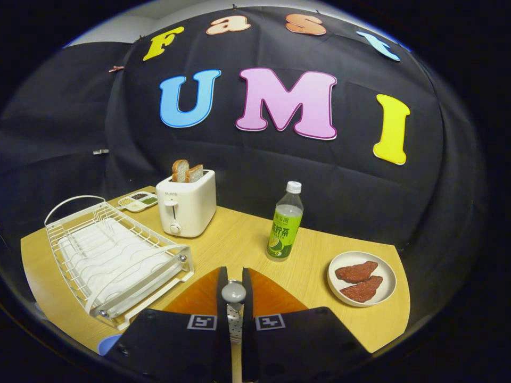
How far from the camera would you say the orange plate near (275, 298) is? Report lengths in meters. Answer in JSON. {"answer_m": 0.089}
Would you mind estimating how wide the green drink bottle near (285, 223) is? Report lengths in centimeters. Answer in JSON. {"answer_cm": 6.1}
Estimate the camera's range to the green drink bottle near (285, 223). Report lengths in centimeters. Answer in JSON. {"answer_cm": 35.3}
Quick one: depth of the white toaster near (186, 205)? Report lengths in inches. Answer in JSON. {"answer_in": 16.5}
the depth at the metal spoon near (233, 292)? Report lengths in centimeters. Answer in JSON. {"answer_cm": 9.5}
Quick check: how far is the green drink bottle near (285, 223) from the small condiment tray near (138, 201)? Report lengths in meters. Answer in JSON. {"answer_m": 0.588}
